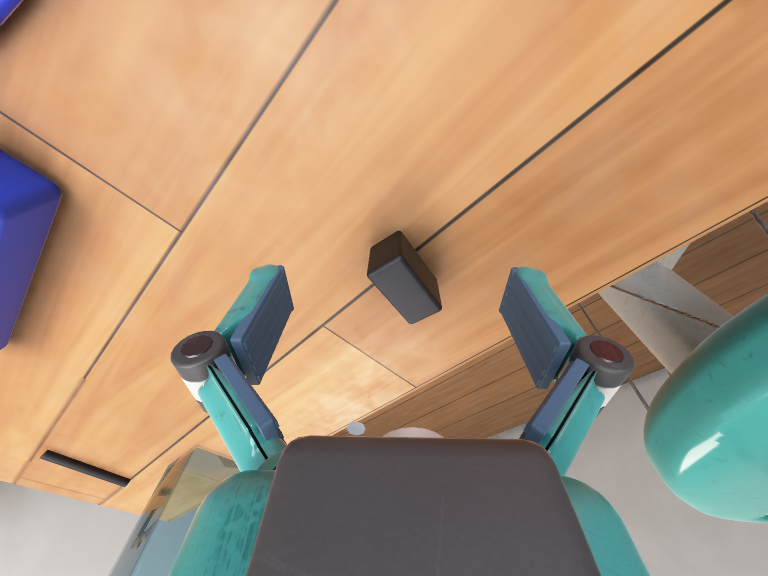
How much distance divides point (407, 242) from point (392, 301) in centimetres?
4.3

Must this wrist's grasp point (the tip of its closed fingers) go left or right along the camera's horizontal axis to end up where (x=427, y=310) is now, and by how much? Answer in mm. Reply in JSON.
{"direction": "right", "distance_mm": 25}

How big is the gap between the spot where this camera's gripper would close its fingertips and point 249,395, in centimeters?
7.6

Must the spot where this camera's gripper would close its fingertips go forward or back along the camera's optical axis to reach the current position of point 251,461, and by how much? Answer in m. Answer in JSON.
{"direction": "back", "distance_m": 0.064}

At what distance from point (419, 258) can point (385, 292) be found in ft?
0.130

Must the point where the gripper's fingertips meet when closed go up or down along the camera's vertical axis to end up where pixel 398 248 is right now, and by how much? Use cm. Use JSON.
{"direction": "up", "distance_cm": 2.5}

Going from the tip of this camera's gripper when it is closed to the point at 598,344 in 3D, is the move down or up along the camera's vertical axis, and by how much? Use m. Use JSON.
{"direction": "down", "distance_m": 0.017}

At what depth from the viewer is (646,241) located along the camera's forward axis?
0.715 feet

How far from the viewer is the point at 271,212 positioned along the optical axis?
20.9cm

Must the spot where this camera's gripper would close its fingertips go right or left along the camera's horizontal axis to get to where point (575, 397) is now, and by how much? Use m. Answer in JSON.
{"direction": "right", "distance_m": 0.044}

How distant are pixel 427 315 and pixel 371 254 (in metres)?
0.058

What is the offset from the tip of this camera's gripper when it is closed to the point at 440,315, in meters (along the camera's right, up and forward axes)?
(0.044, -0.024, 0.128)

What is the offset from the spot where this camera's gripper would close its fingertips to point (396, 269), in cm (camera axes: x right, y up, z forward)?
(0.2, 1.1, 5.4)

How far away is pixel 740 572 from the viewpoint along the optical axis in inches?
38.74

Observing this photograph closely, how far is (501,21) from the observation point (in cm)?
14.7

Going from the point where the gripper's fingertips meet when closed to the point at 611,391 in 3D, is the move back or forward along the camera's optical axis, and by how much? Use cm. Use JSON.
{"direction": "back", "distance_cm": 4.8}

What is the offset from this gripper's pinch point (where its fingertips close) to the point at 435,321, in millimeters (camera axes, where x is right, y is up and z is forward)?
(40, -30, 132)

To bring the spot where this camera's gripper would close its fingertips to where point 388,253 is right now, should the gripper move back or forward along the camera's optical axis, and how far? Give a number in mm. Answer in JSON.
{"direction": "forward", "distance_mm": 60}

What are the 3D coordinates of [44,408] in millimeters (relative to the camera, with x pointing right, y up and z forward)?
(-411, -146, 365)

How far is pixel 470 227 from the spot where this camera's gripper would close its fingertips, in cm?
10.4
